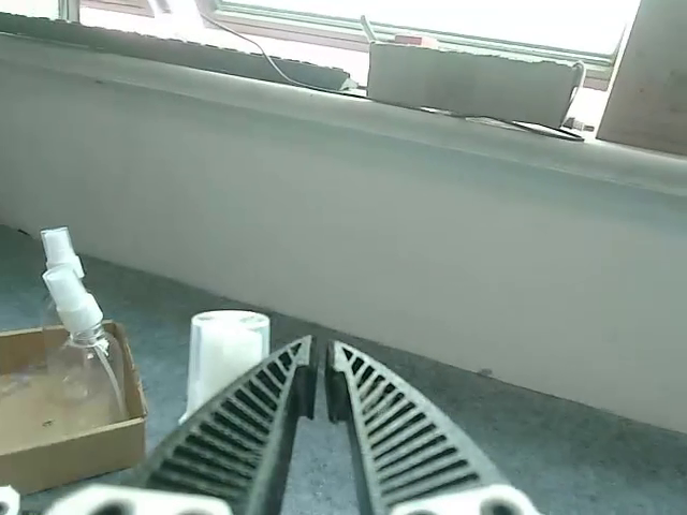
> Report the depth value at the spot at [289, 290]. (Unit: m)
0.587 m.
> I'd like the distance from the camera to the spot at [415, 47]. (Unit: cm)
42.1 cm.
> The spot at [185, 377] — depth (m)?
0.457 m.
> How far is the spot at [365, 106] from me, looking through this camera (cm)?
45.2 cm.
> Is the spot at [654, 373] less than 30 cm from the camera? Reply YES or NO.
NO.
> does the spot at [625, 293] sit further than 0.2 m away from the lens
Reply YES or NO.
YES.
